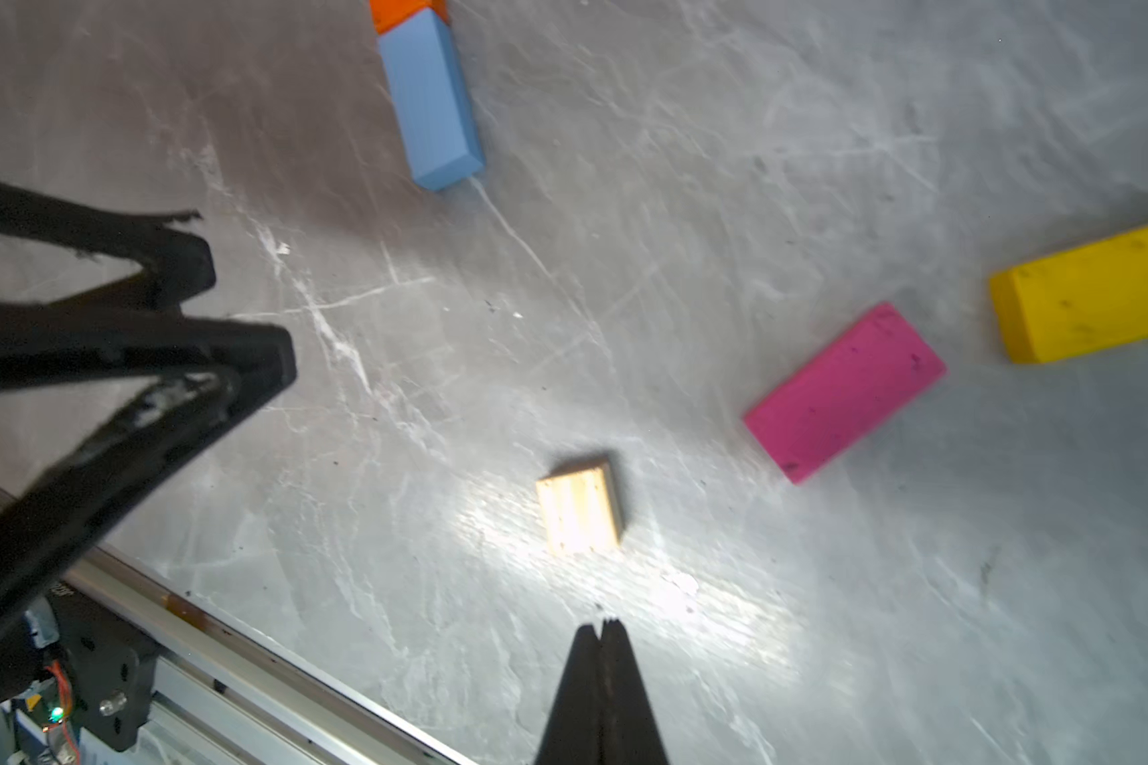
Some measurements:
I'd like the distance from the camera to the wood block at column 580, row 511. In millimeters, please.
183 mm or so.

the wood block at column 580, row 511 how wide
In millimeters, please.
Maybe 31 mm.

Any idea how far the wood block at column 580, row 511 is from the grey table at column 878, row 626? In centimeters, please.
It's about 11.9 cm.

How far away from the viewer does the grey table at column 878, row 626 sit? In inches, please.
Roughly 6.6 in from the viewpoint.

